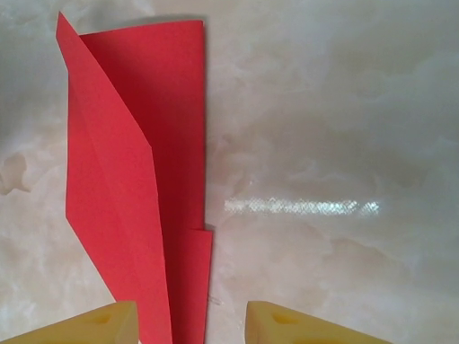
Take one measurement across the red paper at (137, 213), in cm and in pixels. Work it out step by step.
Real size ≈ 16.5 cm
Edge pixels: (130, 28), (142, 342)
Size in pixels = √((142 - 130)² + (342 - 28)²) = 314 px
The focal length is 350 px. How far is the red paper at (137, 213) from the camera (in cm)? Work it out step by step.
Depth = focal length · real size / size in pixels = 350 · 16.5 / 314 = 18.4 cm
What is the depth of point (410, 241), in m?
0.126
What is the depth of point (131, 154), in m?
0.168
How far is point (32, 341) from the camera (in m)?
0.069
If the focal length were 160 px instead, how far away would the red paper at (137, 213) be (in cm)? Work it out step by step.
Depth = focal length · real size / size in pixels = 160 · 16.5 / 314 = 8.4 cm
